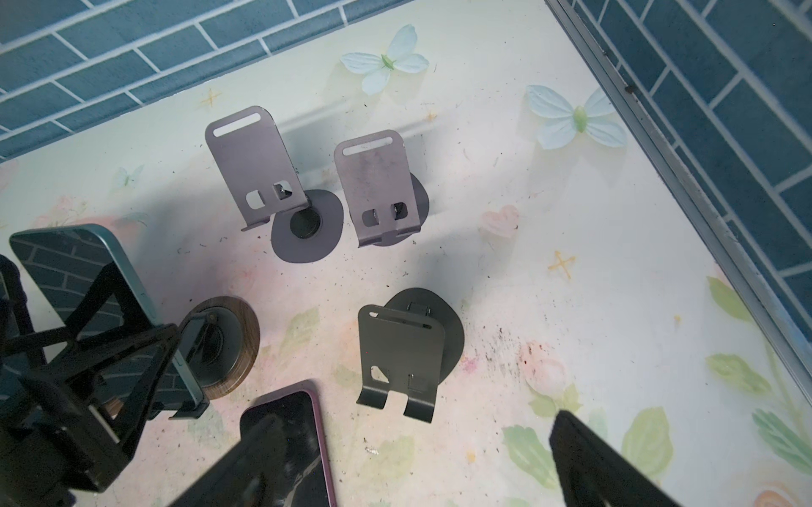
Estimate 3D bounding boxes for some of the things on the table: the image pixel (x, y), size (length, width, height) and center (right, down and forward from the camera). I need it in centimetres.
- black metal phone stand: [409, 344]; [9.7, 7.1, 8.8]; [0.6, 6.6, 21.8] cm
- black metal phone stand: [249, 151]; [8.4, 7.7, 10.5]; [-11.8, -5.0, 27.4] cm
- black metal phone stand: [387, 204]; [7.0, 6.8, 8.2]; [-1.6, -4.4, 26.7] cm

